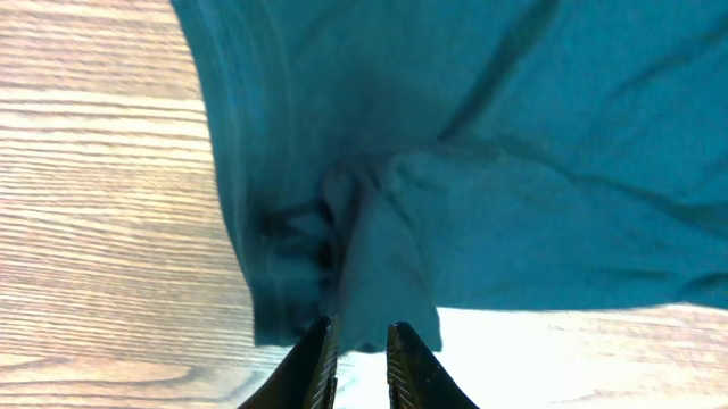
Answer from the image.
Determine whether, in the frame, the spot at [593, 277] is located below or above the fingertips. Above.
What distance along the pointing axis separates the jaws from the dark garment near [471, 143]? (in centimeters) Approx. 13.0cm.
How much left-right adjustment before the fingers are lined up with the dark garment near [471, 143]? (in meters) 0.060m right.
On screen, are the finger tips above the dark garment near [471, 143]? No.
